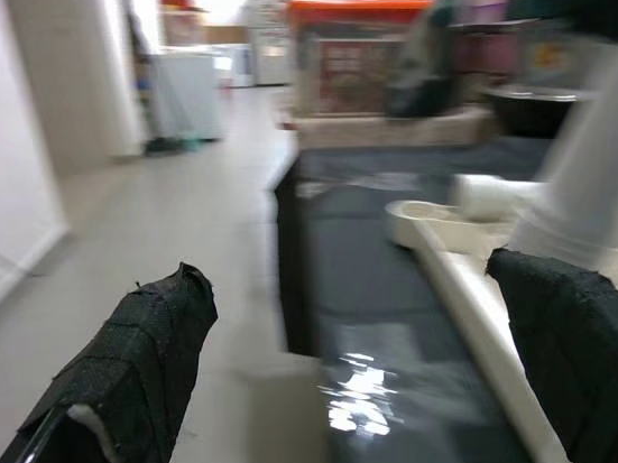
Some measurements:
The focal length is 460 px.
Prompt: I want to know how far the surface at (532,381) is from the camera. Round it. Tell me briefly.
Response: About 9 cm from the camera.

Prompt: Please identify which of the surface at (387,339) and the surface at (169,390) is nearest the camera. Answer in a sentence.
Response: The surface at (169,390) sits closer.

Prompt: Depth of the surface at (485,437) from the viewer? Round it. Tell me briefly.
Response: 26 cm.

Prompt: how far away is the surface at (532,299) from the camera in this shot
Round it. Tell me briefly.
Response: Somewhere near 9 cm.

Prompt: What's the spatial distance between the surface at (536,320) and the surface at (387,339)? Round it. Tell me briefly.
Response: Somewhere around 27 cm.

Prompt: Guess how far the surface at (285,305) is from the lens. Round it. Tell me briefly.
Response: Estimated at 109 cm.

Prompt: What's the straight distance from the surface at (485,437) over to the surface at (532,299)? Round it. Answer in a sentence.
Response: That's roughly 21 cm.

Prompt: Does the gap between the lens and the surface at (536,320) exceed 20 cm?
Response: No

